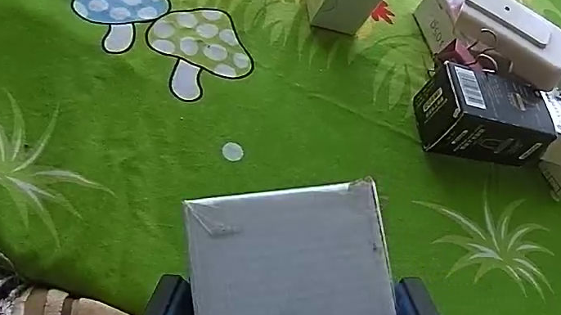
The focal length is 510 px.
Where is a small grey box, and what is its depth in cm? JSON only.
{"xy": [290, 270], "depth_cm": 10.5}
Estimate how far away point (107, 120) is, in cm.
21.6
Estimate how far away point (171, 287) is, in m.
0.109
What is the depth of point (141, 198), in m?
0.205
